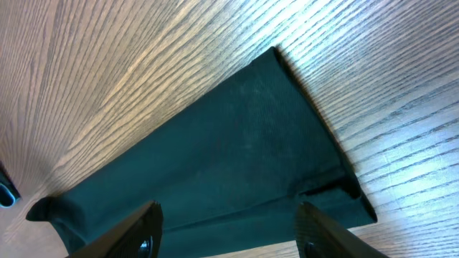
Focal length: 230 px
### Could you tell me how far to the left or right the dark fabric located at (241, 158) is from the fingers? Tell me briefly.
Estimate: 1.3 centimeters right.

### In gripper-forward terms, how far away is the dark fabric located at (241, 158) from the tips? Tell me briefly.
Still 12.1 centimeters.

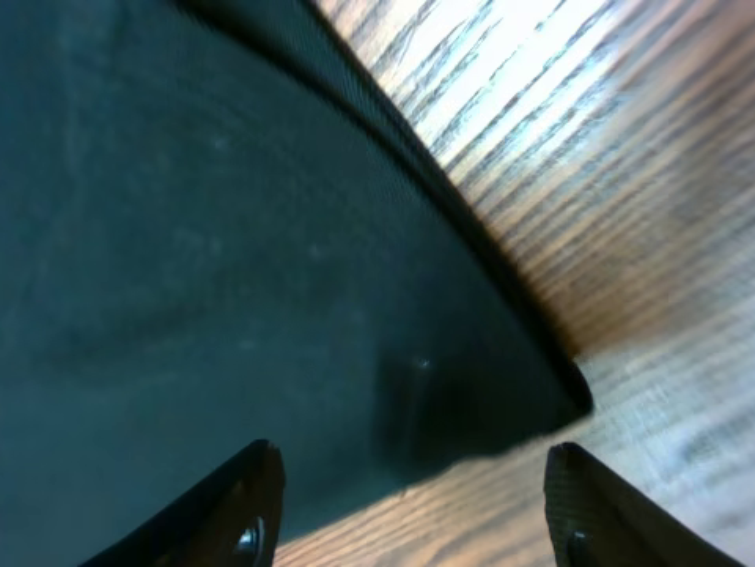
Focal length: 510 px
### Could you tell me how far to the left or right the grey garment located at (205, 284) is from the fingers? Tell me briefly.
Estimate: 5.8 centimeters left.

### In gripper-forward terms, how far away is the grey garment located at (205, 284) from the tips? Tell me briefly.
Still 5.7 centimeters.

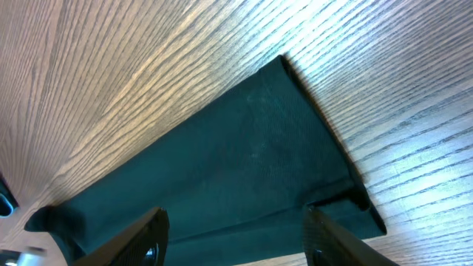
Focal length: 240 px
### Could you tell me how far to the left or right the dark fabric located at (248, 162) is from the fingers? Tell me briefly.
Estimate: 1.3 centimeters right.

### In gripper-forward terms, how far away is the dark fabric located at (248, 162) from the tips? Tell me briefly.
Still 12.0 centimeters.

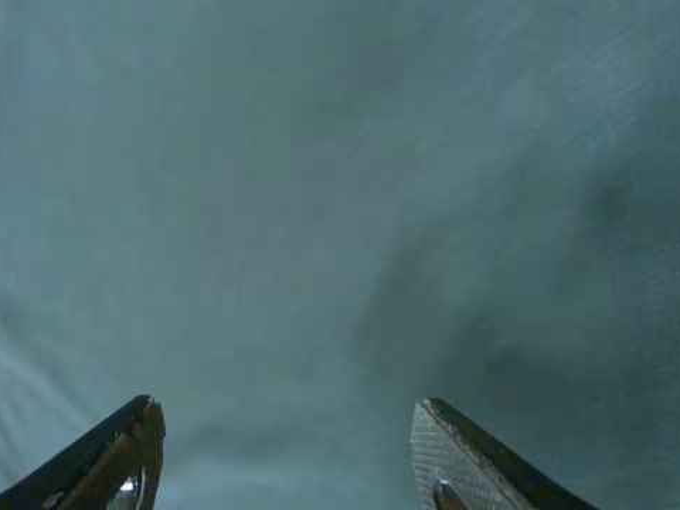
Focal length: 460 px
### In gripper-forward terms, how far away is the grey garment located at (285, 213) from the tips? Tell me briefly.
Still 8.6 centimeters.

